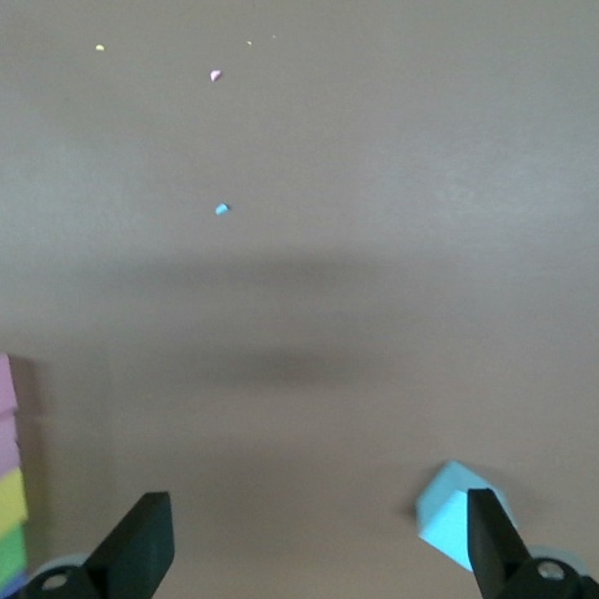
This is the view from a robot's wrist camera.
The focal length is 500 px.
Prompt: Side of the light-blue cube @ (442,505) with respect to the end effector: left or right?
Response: right

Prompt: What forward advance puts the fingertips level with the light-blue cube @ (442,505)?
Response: ~26.4 centimetres

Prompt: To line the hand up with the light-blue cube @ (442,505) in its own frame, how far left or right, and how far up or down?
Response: 9.1 centimetres to the right, 14.2 centimetres down

